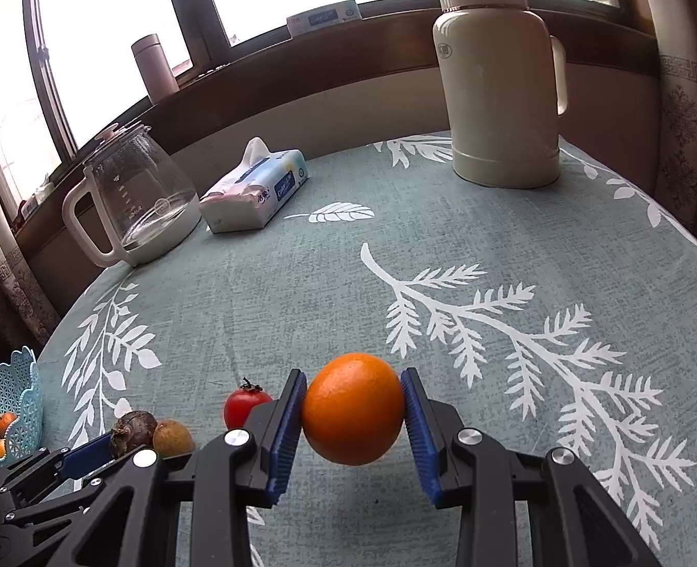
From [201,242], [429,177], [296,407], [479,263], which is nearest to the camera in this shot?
[296,407]

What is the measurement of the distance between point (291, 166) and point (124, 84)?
2.194ft

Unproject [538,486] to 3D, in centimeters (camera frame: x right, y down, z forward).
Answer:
(4.9, 5.2, 5.8)

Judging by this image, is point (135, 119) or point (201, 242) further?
point (135, 119)

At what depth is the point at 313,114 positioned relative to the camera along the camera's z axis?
506mm

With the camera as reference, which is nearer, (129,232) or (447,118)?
(129,232)

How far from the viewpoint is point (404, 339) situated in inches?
6.86

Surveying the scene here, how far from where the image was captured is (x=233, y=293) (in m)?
0.256

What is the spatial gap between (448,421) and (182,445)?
0.145 m

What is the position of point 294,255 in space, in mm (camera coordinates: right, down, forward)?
(-46, -24, 268)

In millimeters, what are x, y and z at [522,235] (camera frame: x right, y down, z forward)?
(131, -38, 212)

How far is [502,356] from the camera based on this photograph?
146 mm

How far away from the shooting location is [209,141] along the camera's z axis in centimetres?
52.9

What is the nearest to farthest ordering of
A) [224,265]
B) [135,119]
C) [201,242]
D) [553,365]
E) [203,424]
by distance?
1. [553,365]
2. [203,424]
3. [224,265]
4. [201,242]
5. [135,119]

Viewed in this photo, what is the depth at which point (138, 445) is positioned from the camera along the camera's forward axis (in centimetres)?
14.1

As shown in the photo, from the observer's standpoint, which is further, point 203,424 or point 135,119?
point 135,119

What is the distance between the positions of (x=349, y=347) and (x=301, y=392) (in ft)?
0.243

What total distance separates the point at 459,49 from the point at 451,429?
29.6 centimetres

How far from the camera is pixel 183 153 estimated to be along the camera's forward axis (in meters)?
0.539

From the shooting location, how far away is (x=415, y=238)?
0.240 m

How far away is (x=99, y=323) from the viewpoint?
0.298m

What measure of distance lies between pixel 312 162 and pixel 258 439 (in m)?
0.452

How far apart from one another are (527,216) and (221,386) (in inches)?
10.40
